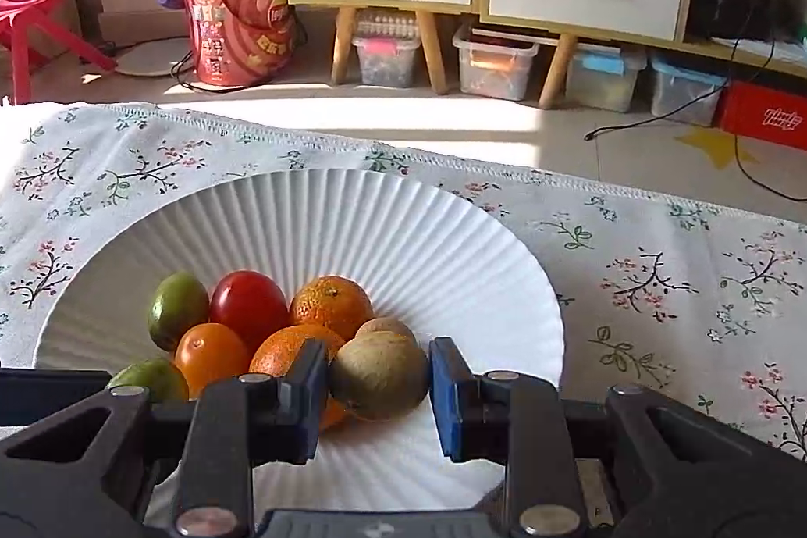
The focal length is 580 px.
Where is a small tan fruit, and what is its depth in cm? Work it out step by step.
Location: (379, 375)
Edges: (379, 331), (379, 419)
Size in pixels = 419 - 331 = 88 px
Real size ~ 2.1 cm
Depth = focal length * real size / size in pixels = 580 * 2.1 / 88 = 13.8 cm
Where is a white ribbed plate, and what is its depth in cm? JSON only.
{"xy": [431, 262], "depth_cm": 26.0}
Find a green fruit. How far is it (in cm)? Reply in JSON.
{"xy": [179, 304], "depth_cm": 22.6}
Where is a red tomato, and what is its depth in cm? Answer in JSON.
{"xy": [249, 301], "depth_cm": 22.9}
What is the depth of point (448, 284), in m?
0.250
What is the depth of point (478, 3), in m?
1.016
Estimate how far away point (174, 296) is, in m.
0.228
